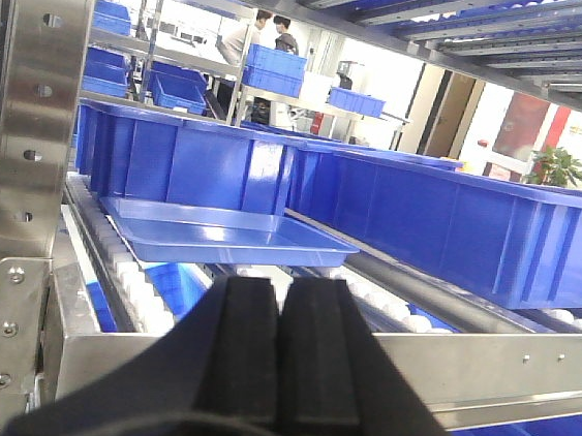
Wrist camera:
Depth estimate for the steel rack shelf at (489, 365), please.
546 millimeters
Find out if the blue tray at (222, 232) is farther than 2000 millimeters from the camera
no
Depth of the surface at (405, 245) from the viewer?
870 millimeters
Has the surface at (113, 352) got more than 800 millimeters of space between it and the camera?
no
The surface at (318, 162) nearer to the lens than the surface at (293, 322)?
no
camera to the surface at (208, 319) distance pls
93 millimeters
